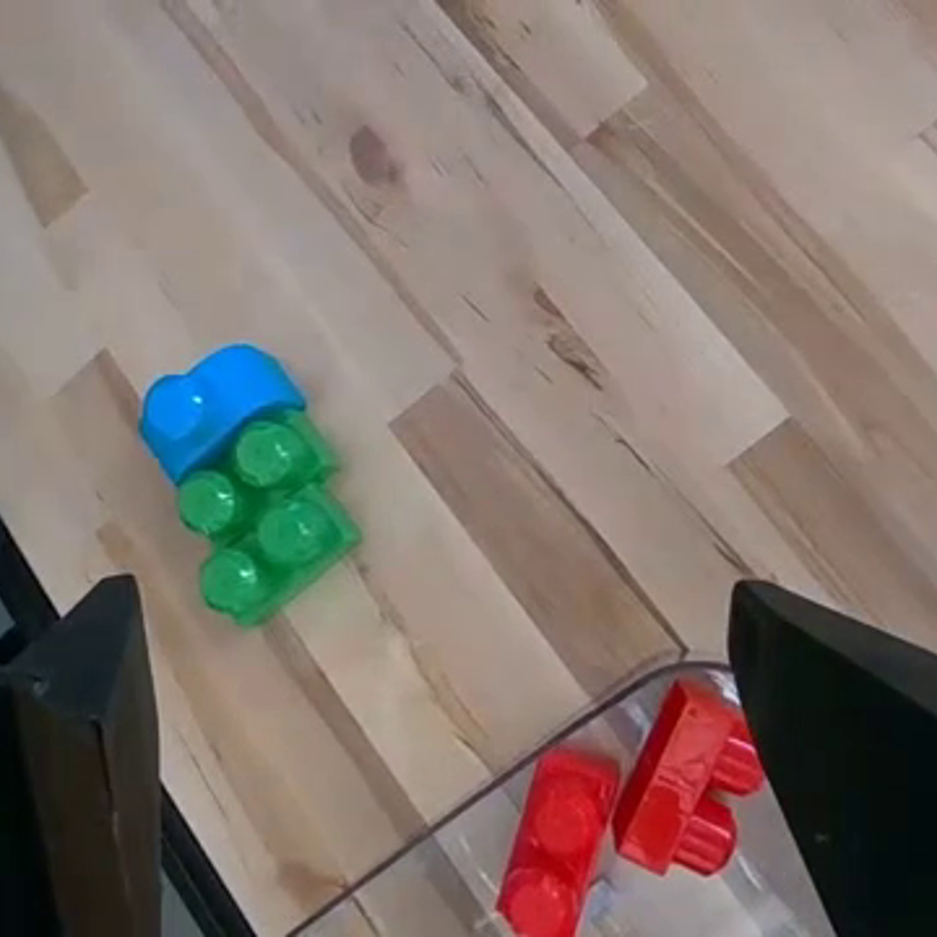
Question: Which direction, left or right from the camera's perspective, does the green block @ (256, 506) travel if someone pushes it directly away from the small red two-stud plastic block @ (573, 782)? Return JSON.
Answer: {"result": "left"}

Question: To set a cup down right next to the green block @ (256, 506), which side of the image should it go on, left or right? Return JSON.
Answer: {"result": "left"}

